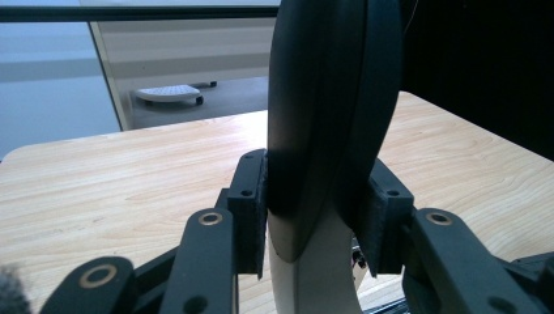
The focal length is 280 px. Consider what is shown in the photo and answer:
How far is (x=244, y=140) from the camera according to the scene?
47.7cm

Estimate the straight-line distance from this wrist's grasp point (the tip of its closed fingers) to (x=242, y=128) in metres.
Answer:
0.407

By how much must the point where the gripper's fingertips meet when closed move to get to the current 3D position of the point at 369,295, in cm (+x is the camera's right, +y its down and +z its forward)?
(7.6, 12.1, 14.9)

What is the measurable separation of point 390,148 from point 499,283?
1.489 feet

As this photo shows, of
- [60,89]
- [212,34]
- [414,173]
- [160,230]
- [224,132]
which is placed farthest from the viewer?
[212,34]

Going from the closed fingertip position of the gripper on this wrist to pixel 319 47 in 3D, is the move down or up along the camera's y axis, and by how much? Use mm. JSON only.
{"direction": "up", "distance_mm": 32}

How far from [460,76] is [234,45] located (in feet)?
3.539

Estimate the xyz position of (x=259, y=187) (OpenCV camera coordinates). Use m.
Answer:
(-0.005, 0.009, 0.084)

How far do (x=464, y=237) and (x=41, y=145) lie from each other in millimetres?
556

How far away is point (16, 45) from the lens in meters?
1.015

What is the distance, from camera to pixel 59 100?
45.51 inches

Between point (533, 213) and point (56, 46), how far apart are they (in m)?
1.454

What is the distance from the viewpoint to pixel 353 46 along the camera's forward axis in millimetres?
63

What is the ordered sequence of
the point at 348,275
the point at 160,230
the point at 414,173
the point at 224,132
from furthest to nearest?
the point at 224,132, the point at 414,173, the point at 160,230, the point at 348,275

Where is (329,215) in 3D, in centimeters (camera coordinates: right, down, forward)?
(1.5, 1.7, 8.2)

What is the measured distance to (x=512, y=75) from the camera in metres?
1.072

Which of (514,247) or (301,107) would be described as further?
(514,247)

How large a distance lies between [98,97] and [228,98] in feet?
2.983

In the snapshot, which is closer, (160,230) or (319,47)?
(319,47)

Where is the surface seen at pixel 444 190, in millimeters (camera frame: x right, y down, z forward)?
(234, 47, 394)

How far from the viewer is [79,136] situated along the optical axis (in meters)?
1.257

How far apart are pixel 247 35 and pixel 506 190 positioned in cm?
135.4

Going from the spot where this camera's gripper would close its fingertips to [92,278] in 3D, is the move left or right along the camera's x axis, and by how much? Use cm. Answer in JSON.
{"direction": "left", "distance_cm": 4.5}

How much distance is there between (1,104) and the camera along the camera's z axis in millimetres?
1080

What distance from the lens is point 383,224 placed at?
3.04 inches

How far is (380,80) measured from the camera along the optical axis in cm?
6.7

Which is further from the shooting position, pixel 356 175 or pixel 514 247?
pixel 514 247
